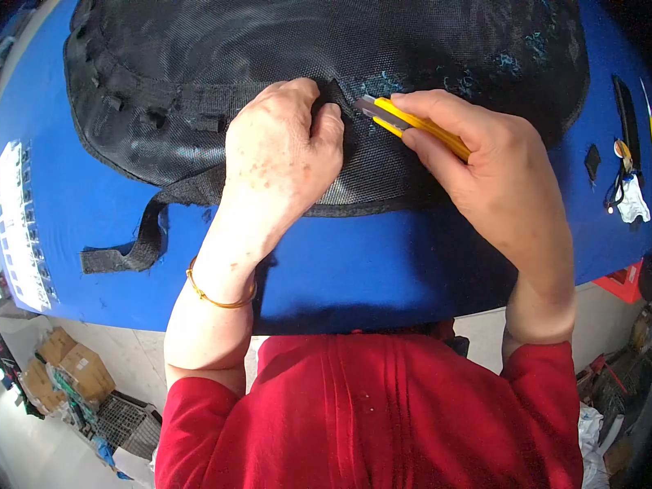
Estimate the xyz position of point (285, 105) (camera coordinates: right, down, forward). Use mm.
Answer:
(-24, -86, 135)

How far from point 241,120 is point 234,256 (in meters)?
0.09

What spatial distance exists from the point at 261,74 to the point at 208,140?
83 millimetres

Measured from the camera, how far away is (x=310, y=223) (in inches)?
9.27

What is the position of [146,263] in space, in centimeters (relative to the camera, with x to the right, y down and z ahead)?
(-21.2, 2.0, 23.9)

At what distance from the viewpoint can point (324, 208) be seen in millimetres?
227

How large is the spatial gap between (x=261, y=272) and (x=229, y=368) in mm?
117

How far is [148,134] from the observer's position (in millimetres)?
204

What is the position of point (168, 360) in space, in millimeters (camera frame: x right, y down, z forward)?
(-185, 137, 228)

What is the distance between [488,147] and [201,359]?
0.978ft

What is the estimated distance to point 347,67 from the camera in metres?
0.18

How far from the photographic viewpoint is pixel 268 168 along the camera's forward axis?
0.458 feet

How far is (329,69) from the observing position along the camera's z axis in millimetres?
182

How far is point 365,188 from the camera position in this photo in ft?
0.71

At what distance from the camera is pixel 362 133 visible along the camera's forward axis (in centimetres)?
20.3

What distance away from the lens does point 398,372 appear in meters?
0.19
